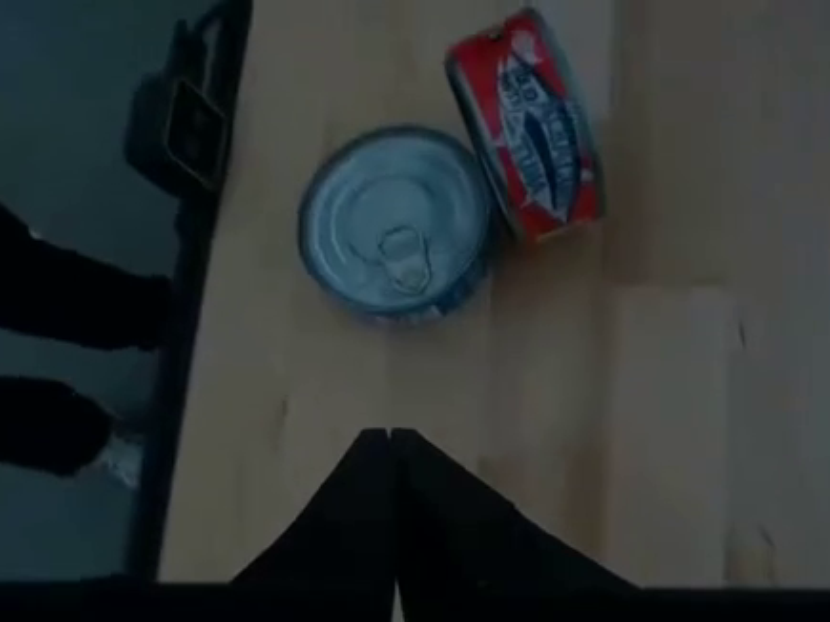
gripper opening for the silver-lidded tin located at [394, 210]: 0.082 meters
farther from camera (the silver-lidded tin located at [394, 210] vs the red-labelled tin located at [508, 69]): The silver-lidded tin
